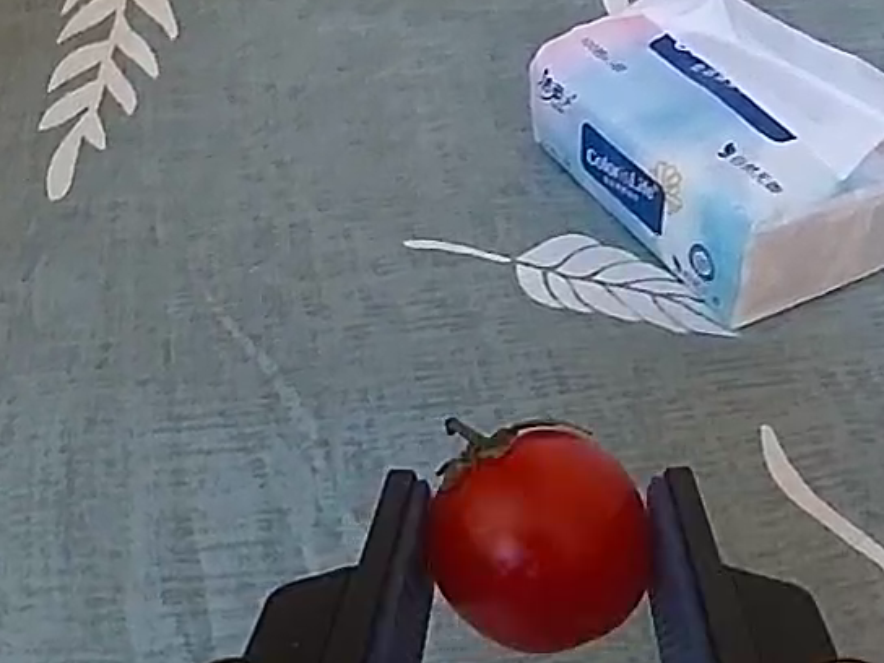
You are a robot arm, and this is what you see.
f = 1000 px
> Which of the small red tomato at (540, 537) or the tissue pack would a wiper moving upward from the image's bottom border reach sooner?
The small red tomato
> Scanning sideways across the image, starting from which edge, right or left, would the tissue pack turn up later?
Left
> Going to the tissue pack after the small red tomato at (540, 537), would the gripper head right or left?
Right
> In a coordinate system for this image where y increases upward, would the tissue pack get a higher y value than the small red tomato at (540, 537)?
Yes
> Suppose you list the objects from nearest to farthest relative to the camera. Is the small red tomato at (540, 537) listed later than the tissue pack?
No
